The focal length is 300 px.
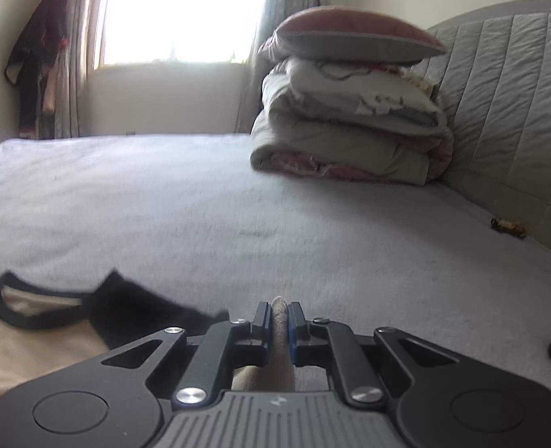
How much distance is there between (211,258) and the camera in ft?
1.054

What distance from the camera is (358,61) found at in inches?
24.10

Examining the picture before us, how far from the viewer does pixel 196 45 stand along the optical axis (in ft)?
6.778

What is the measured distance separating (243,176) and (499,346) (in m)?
0.577

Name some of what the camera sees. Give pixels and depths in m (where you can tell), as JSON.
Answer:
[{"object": "grey-sheeted bed", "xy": [202, 204], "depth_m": 0.474}, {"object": "quilted headboard", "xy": [524, 104]}, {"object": "bright curtained window", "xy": [183, 12]}, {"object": "pink pillow", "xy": [356, 34], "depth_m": 0.527}]

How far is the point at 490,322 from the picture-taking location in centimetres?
23.1

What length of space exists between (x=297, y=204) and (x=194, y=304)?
11.72 inches

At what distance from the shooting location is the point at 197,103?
7.073 feet

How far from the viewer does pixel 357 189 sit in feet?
2.036

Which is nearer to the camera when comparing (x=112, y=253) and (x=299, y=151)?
(x=112, y=253)

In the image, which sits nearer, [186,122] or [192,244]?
[192,244]

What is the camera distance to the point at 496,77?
22.50 inches

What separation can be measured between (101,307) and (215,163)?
0.600 metres

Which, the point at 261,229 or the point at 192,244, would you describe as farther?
the point at 261,229

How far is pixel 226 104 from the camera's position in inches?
86.38

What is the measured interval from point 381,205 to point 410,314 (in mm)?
315

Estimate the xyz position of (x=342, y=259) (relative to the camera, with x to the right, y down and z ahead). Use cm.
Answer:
(7.8, 4.2, 34.1)

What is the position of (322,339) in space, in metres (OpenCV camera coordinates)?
(0.015, 0.037, 0.090)
